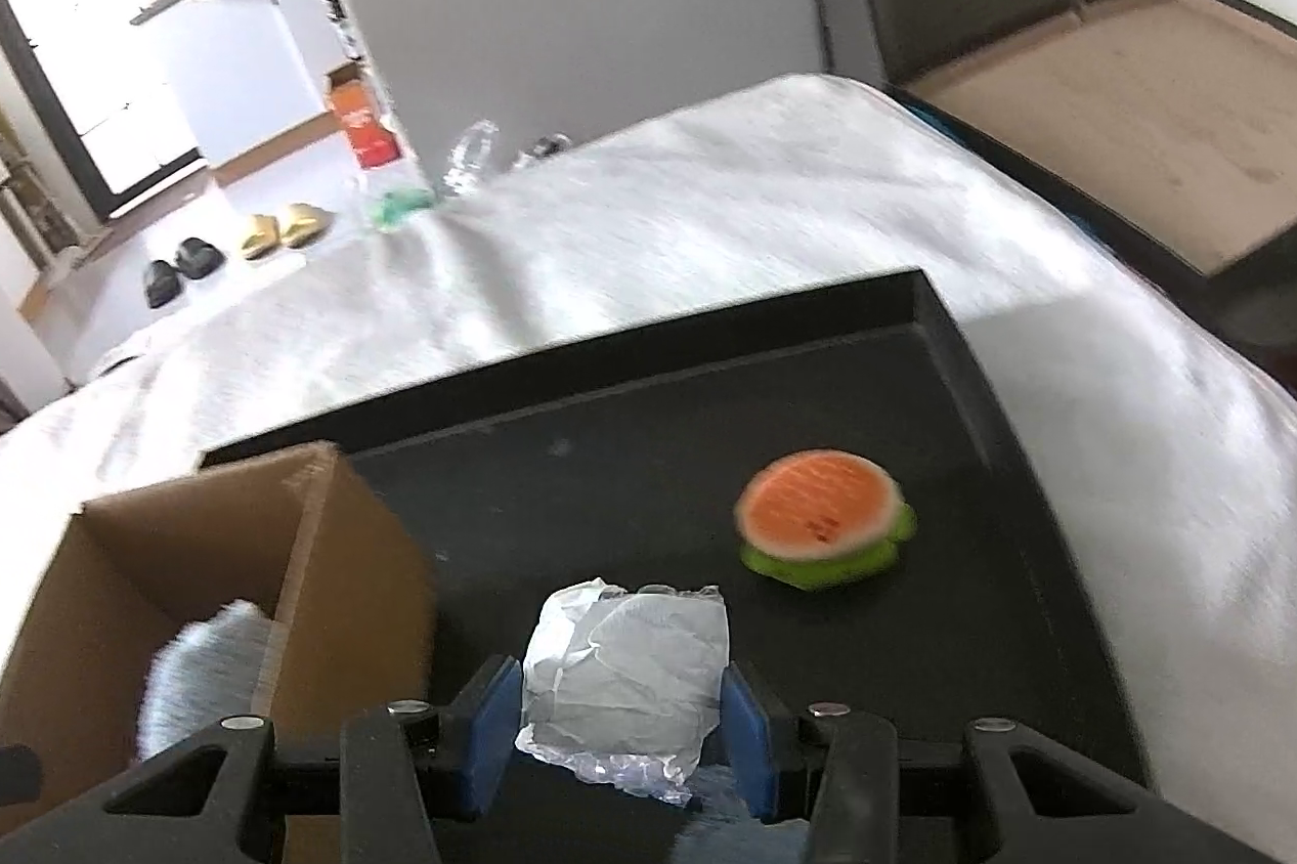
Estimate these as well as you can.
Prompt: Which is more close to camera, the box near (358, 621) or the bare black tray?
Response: Closer: the box

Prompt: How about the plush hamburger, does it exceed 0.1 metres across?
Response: No.

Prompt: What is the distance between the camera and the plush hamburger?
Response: Somewhere near 0.246 metres.

